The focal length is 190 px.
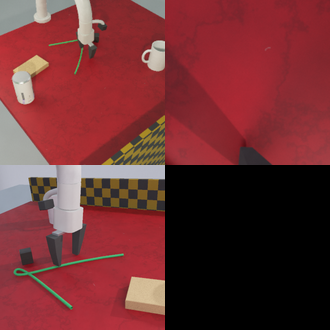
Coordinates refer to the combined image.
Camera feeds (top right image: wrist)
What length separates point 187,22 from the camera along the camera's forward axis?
0.118m

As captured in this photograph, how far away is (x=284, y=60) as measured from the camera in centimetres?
12.9

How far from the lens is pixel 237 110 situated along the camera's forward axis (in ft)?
0.418

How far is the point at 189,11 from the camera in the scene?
0.385ft

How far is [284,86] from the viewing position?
0.130 m

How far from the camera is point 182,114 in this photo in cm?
12.2

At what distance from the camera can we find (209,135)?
0.415 feet

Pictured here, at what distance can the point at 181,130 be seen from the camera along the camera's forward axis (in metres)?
0.123

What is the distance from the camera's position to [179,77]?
120 mm
